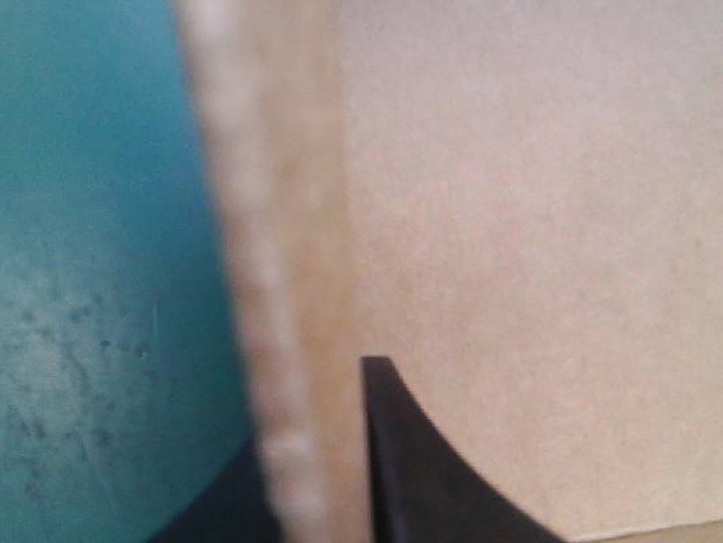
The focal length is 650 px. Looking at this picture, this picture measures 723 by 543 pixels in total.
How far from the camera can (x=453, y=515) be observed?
0.07 m

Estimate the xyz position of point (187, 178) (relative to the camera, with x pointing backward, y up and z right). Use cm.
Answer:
(-18.2, 2.6, -4.9)

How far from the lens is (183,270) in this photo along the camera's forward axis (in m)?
0.19

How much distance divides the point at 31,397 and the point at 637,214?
184 millimetres

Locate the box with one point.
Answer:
(555, 214)

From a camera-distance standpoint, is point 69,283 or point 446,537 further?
point 69,283

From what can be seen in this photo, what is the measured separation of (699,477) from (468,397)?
0.245ft

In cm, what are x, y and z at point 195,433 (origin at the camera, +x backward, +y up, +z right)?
(-19.8, -4.8, -5.0)

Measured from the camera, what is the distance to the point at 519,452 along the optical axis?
0.21 metres

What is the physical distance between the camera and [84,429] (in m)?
0.20

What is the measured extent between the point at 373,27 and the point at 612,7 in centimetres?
6.4

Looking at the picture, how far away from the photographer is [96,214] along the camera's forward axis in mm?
182

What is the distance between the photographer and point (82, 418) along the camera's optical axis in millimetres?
195

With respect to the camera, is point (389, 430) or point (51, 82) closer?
point (389, 430)

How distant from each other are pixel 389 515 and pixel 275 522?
0.041ft

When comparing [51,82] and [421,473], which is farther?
[51,82]

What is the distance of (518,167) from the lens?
188 millimetres

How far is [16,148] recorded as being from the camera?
17.7cm
